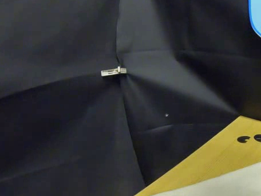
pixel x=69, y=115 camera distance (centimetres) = 66.5
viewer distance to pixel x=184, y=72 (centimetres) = 71.7
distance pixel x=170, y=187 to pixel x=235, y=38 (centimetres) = 54.7
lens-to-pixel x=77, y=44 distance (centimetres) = 64.9
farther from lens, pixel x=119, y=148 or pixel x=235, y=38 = pixel x=119, y=148
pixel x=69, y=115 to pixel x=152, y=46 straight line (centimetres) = 43.3
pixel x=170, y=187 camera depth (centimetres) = 37.3
